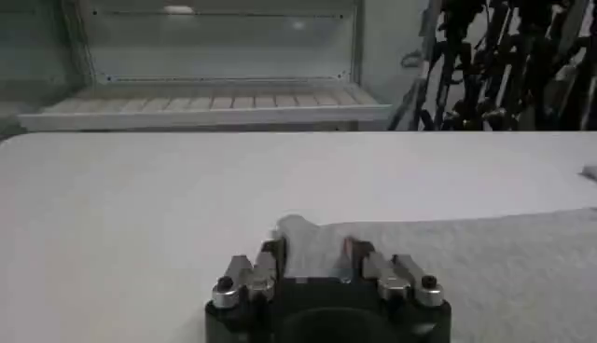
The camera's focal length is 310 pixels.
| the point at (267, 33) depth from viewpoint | 1060 millimetres |
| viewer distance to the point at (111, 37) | 993 millimetres |
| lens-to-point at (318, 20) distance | 1066 millimetres |
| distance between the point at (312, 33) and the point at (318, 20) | 45 millimetres |
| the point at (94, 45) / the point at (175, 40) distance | 257 millimetres |
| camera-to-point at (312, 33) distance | 1081 millimetres |
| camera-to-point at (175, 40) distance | 1029 millimetres |
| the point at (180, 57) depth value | 1045 millimetres |
